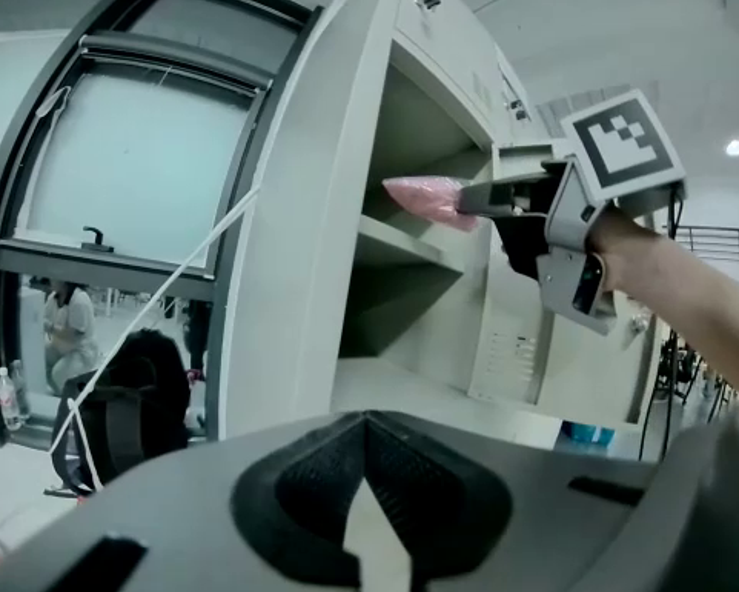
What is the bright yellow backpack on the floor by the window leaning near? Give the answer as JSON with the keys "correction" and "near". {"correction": "The backpack is black, not yellow", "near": "the window"}
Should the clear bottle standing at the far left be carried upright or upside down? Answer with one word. Upright
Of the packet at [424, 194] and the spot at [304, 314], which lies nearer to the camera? The spot at [304, 314] is in front.
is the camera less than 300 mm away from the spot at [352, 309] no
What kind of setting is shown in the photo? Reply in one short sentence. It is an indoor room with a metal locker beside a dark-framed window.
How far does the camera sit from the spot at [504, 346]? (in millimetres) Roughly 310 mm.
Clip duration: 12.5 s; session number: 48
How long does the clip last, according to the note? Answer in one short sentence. The clip lasts 12.5 s.
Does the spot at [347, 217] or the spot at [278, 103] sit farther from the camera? Probably the spot at [278, 103].
